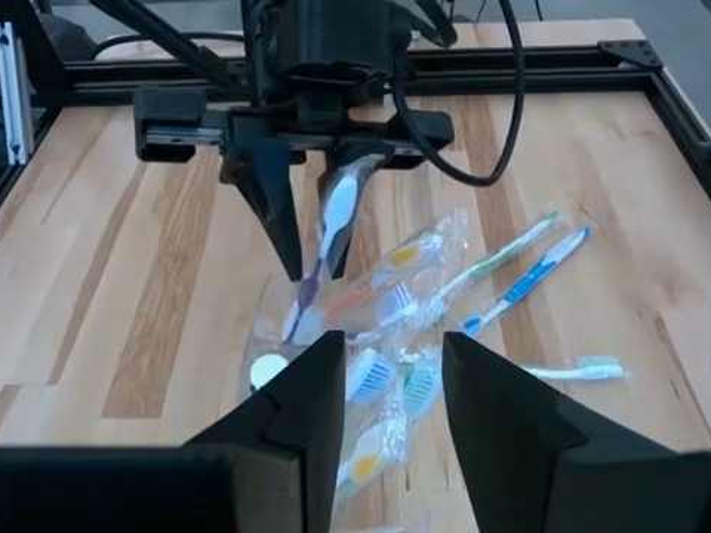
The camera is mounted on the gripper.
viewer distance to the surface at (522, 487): 7 cm.
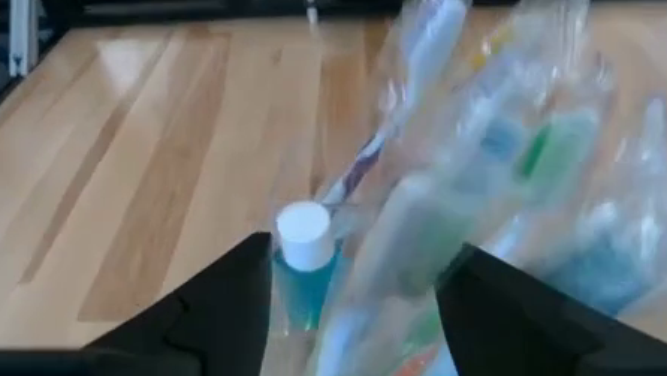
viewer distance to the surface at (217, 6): 55 cm.
